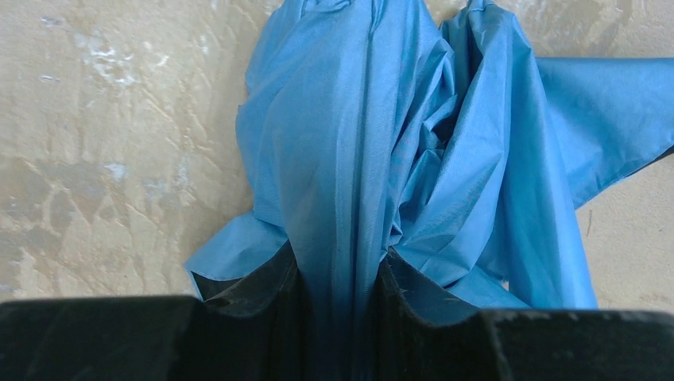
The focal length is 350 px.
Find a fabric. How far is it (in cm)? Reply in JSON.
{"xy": [431, 143], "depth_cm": 11.6}
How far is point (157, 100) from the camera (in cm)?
13.9
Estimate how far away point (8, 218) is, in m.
0.150
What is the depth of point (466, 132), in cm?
11.1
